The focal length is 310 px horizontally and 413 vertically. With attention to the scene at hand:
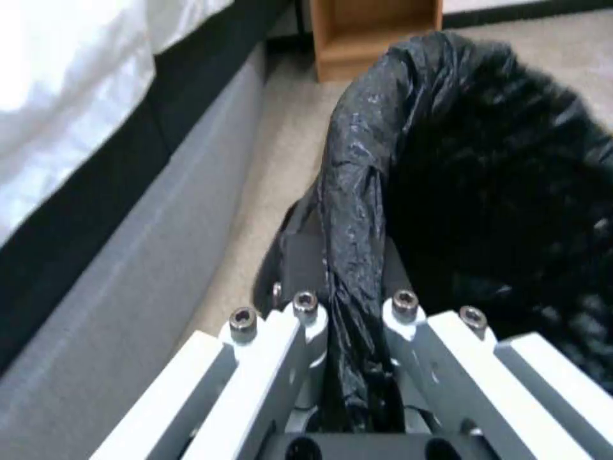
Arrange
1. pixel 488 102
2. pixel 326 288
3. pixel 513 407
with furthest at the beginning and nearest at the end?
pixel 488 102 → pixel 326 288 → pixel 513 407

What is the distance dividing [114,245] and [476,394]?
18.20 inches

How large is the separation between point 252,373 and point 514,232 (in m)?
0.190

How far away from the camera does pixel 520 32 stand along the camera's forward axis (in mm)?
1094

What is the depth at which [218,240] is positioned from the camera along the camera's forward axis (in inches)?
24.83

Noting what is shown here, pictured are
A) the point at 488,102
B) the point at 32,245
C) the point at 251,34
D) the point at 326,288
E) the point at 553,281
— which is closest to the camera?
the point at 326,288

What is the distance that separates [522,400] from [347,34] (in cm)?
126.5

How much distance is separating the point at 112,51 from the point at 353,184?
34.5cm

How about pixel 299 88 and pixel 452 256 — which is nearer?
pixel 452 256

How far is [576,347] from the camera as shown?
19.0 cm

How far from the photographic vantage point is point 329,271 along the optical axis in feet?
0.334

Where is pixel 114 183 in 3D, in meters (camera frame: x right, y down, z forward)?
(-0.263, -0.048, 0.424)

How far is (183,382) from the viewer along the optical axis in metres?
0.073

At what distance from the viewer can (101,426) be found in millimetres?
394

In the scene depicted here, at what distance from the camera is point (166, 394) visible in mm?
71

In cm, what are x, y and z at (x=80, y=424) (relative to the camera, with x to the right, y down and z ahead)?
(-26.9, 17.2, 36.6)

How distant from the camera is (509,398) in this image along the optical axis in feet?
0.209

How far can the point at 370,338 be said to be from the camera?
9.2 centimetres

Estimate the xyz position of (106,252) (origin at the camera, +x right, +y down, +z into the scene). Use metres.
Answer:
(-0.266, 0.021, 0.412)

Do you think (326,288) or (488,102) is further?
(488,102)

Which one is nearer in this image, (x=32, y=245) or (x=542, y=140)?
(x=542, y=140)

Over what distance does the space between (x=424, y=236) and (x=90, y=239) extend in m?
0.400

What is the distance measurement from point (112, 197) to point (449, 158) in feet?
1.385
